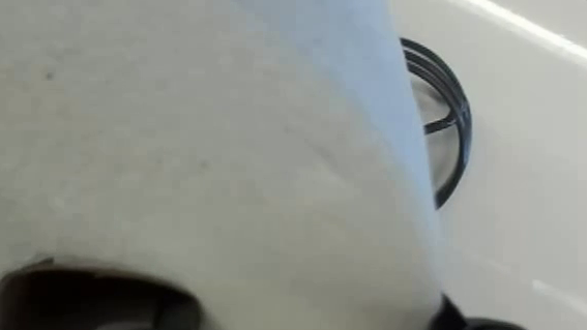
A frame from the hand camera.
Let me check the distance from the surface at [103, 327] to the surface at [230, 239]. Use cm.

2.9

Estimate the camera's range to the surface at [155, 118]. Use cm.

12.5

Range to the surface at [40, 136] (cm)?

12.5

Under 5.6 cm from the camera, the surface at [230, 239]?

No.

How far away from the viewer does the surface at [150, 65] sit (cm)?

12.1

